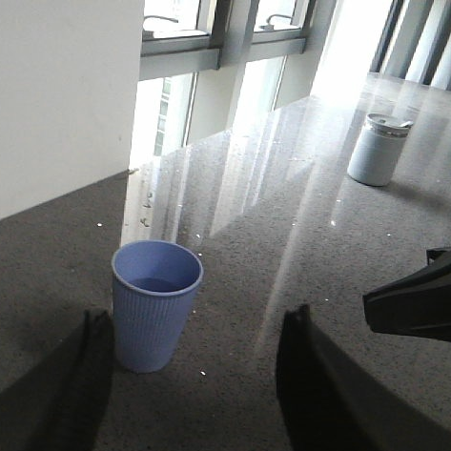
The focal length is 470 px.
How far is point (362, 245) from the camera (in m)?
0.732
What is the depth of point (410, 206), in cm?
89.1
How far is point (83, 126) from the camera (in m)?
0.686
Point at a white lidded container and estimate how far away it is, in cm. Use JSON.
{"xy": [376, 147], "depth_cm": 93.2}
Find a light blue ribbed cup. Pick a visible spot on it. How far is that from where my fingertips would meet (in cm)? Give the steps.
Where the fingertips would meet: pixel (198, 343), depth ≈ 11.6 cm
Light blue ribbed cup: pixel (153, 306), depth ≈ 39.2 cm
Forward = object depth - fingertip depth = 39.2 - 11.6 = 27.6 cm
Right of the fingertips ≈ -3.8 cm
Down from the fingertips ≈ 4.8 cm
Total distance = √(forward² + right² + down²) = √(27.6² + (-3.8)² + 4.8²) = 28.3 cm
